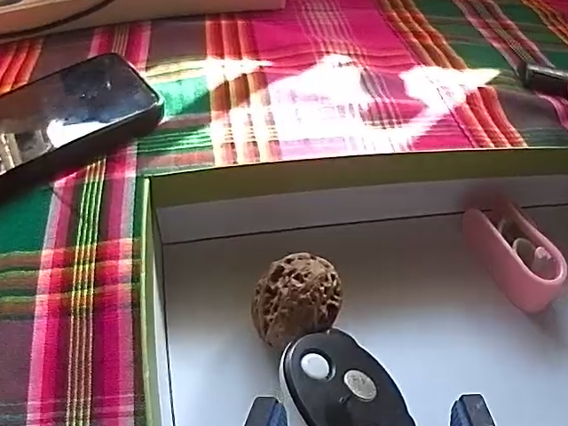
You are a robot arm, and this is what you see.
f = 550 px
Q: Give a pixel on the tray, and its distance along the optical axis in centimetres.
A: (x=153, y=308), 15.2 cm
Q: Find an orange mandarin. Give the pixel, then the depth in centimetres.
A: I can't answer that: there isn't an orange mandarin in the photo.
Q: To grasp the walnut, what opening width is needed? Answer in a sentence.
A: The real width of the walnut is roughly 3.0 cm.
